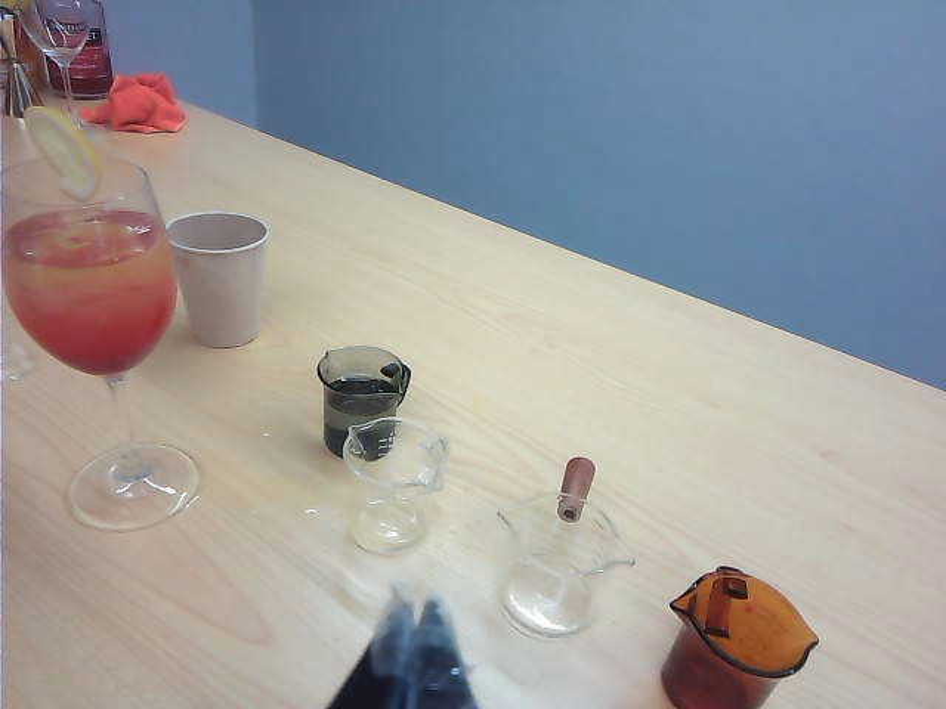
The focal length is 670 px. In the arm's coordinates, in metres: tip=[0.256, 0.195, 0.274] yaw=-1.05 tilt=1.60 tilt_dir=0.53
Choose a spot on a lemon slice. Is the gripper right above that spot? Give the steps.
Lemon slice: at (61, 141)
Going straight down, the gripper lands: below the picture
Offset right in the picture ~ -0.201 m
Offset up in the picture ~ 0.266 m
Picture right, in the arm's axes = (cos(yaw), sin(yaw)) = (cos(-1.05), sin(-1.05)) = (0.498, -0.867)
Picture up, in the arm's axes = (-sin(yaw), cos(yaw)) = (0.867, 0.498)
Move = offset right * picture right + offset up * picture up = -0.201 * (0.498, -0.867) + 0.266 * (0.867, 0.498) = (0.131, 0.307) m
Goal = tip + move = (0.256, 0.195) + (0.131, 0.307) = (0.387, 0.502) m
Distance to move = sqrt(0.131**2 + 0.307**2) = 0.334 m
Lined up (within 0.02 m)? 0.334 >= 0.02, so no
